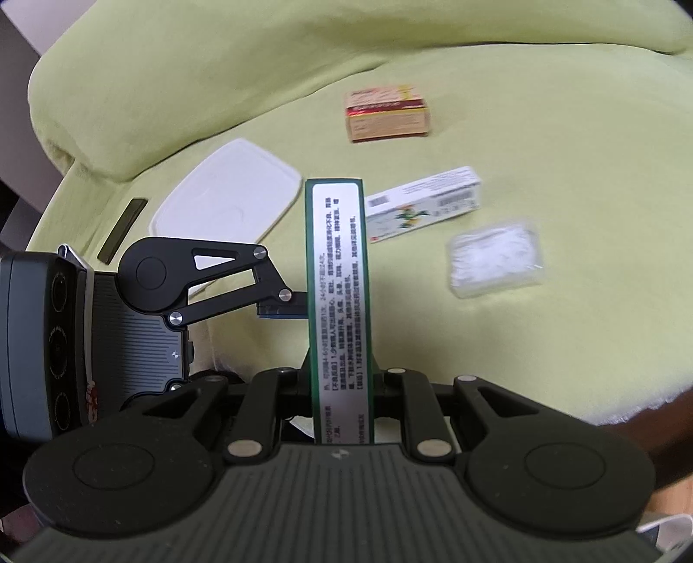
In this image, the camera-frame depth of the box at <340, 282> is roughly 0.09 m.
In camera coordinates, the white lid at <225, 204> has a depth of 0.45 m.
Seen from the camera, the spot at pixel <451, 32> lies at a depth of 0.46 m.
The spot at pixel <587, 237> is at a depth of 0.25 m.
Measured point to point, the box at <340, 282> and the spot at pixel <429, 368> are 0.20 m apart.
